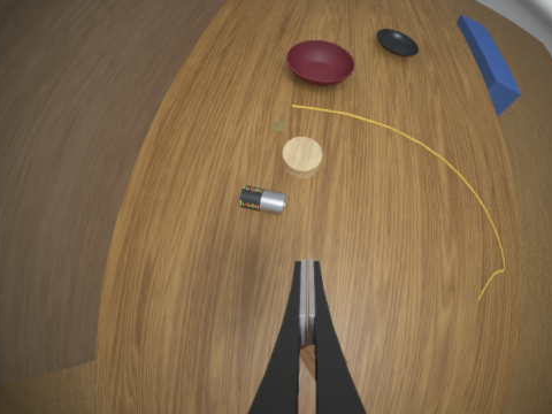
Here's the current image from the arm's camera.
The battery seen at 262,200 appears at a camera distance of three hundred fifty millimetres.
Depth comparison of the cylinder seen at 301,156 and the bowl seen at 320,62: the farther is the bowl.
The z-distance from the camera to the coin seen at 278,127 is four hundred twenty-two millimetres.
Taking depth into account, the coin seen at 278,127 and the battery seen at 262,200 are one hundred forty-seven millimetres apart.
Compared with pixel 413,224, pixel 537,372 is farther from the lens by four hundred ninety-six millimetres.
